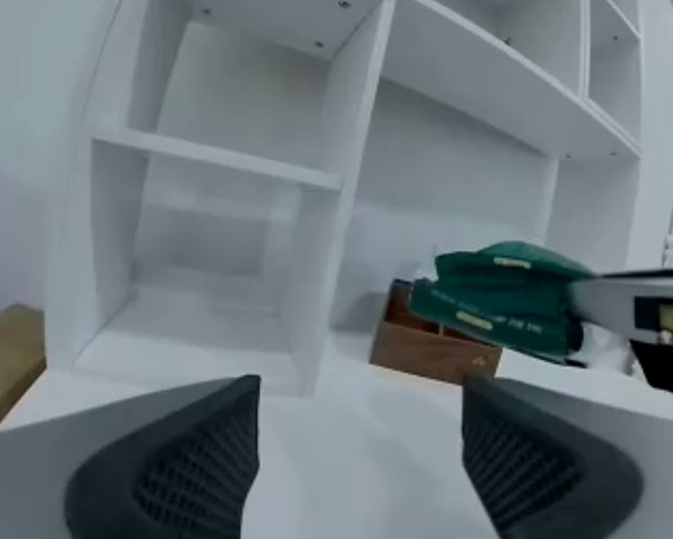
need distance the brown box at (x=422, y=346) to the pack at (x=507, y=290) I'd say 9.9 inches.
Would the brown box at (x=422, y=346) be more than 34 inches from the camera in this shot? no
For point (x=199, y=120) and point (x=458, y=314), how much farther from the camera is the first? About 10.9 inches further away.
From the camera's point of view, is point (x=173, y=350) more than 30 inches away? no
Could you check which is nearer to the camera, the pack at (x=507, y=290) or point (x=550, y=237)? The nearer one is the pack at (x=507, y=290).
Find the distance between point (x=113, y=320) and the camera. 15.8 inches, roughly.
